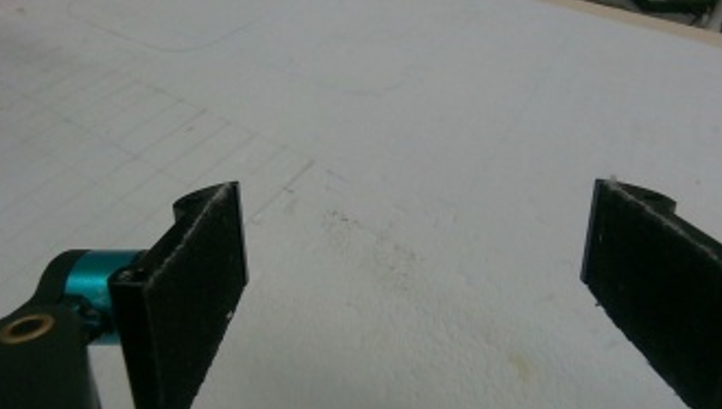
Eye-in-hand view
What's the distance to the point at (528, 401) from the camera position?
=> It's roughly 16.0 cm from the lens.
Determine whether the point at (569, 44) or the point at (14, 298) is closer to the camera.
=> Going with the point at (14, 298).
distance from camera to the point at (88, 121)?
=> 26.3 cm from the camera.
What's the 3D distance the point at (359, 112) to the point at (88, 121)?
=> Close to 15.1 cm.
